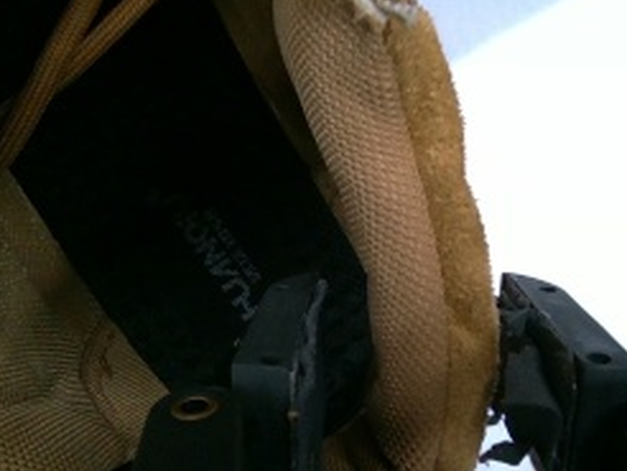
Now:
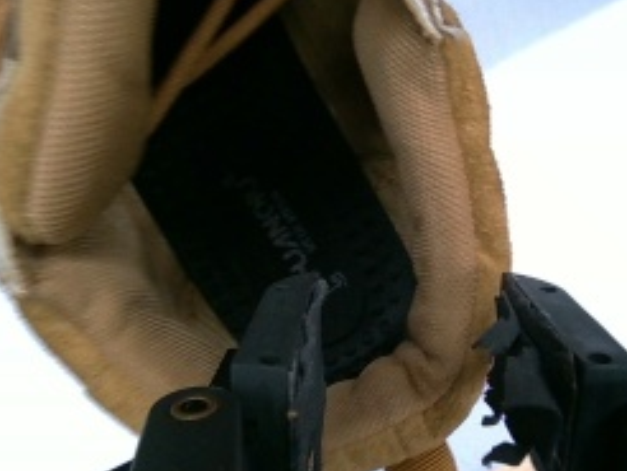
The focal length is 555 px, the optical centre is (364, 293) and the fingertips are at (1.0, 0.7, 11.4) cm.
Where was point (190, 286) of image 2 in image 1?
[109, 328]
